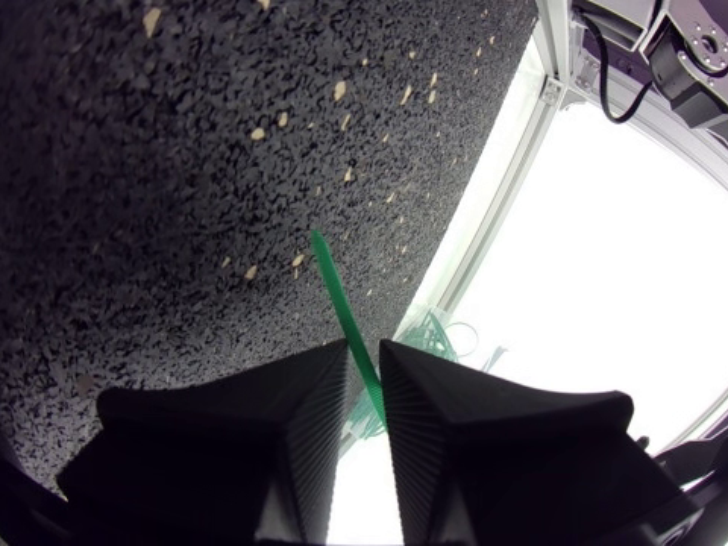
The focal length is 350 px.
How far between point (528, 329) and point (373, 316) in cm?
56.1

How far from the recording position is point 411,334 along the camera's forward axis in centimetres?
52.3

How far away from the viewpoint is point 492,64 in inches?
6.48

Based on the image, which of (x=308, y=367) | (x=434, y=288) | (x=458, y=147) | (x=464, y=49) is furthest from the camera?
(x=434, y=288)

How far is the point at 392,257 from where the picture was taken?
0.205 metres

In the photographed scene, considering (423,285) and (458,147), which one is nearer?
(458,147)

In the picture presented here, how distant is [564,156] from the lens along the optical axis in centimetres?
52.4

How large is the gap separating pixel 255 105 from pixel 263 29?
17 millimetres

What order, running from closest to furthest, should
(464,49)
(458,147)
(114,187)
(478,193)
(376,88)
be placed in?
(114,187), (376,88), (464,49), (458,147), (478,193)

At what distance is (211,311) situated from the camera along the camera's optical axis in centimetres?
9.1

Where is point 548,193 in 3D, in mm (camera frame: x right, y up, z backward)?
(343, 145, -565)

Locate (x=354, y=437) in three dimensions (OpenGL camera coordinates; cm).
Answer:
(-2.0, -31.4, -60.6)

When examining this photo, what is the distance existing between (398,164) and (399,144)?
0.034 feet

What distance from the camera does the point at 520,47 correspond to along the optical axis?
19.3cm

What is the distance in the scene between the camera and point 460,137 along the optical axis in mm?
190

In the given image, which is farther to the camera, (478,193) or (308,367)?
(478,193)

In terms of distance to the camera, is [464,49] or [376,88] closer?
[376,88]

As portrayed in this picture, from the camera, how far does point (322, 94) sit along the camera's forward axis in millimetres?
78

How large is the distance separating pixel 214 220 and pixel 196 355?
0.152 ft

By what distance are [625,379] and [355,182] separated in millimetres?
787

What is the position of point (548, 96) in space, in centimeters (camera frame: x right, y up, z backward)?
(31.0, 29.4, -46.4)

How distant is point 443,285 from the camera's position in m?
0.644

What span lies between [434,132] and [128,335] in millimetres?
149
